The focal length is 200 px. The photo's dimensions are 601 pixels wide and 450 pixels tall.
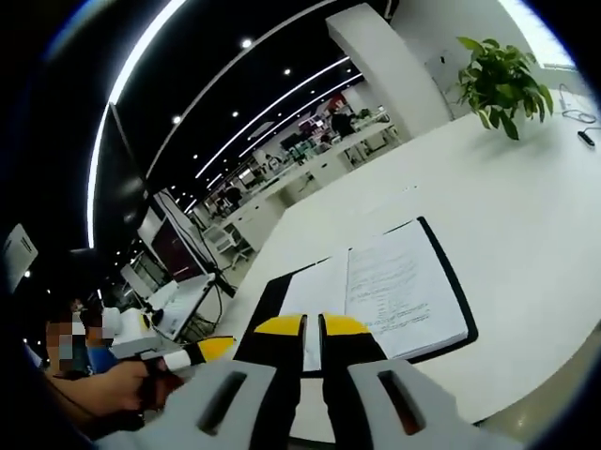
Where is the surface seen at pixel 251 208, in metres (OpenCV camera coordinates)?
(-0.858, -0.321, 2.880)

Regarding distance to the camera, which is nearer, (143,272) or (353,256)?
(353,256)

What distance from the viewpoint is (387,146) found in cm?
406.8

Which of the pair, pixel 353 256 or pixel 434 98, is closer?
pixel 353 256

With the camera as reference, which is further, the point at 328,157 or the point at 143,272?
the point at 143,272

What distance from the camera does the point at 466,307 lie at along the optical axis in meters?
0.195

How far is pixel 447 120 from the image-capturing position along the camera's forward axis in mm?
2023

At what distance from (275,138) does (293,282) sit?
652.9cm

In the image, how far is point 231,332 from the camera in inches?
19.45

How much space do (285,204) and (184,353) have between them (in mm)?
3196

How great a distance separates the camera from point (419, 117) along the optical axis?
2098 millimetres

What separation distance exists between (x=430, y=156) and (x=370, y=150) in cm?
429.7

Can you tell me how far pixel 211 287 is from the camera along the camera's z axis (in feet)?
1.805

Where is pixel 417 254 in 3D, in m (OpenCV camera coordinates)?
(0.204, 0.046, 0.330)

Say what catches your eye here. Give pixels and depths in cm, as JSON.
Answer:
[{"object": "folder", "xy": [451, 282], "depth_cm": 24.1}]

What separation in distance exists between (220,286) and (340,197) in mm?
654

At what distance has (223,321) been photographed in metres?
0.577

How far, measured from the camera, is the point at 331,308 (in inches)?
14.09
